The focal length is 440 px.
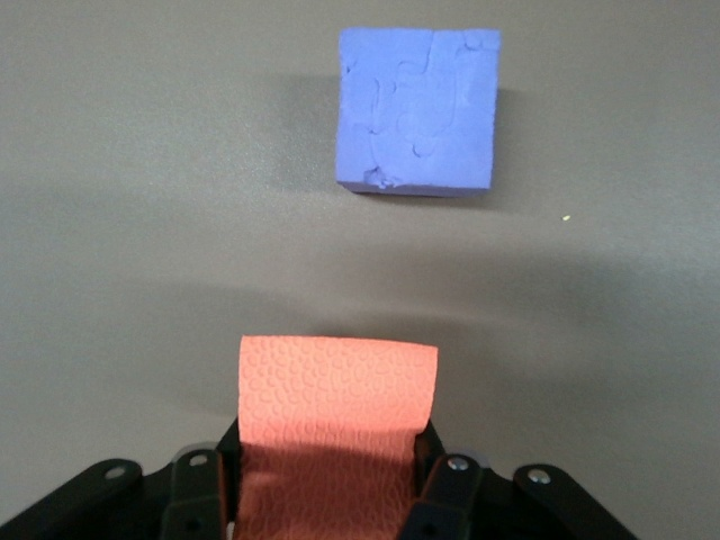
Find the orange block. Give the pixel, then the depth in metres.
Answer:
(335,417), 0.129 metres

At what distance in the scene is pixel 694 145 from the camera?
0.703 ft

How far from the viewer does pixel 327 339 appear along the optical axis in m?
0.14

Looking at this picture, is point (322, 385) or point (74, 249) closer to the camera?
point (322, 385)

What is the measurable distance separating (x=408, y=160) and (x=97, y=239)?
0.19m

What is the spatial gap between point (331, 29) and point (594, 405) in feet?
0.80

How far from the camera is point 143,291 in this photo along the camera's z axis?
248 millimetres

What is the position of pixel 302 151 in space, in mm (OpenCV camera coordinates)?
(-33, -65, 231)

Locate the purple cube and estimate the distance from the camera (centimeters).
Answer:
[416, 110], 16.7 centimeters

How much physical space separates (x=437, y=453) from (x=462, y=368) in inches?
4.67

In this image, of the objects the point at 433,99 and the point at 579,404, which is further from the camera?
the point at 579,404

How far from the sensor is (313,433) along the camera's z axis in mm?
128

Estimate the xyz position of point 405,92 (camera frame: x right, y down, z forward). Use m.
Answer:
(0.016, -0.070, 0.167)

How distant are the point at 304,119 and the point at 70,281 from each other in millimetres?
165

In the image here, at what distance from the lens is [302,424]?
0.13 metres

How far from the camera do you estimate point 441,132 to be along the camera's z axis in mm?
168

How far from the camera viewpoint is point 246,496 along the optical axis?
0.407 feet

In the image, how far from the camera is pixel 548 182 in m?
0.22

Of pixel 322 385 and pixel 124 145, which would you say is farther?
pixel 124 145
